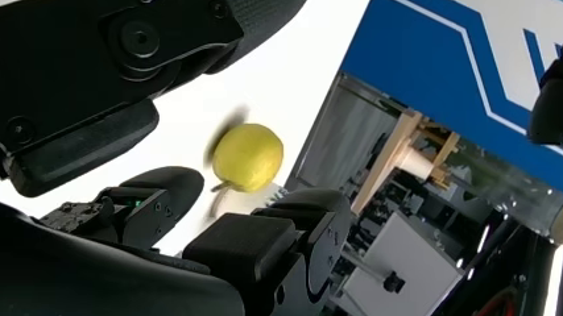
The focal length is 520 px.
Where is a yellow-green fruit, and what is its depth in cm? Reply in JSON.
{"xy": [249, 152], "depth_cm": 52.7}
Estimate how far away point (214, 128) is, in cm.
49.1
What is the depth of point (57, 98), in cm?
7.8
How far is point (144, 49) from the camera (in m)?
0.084
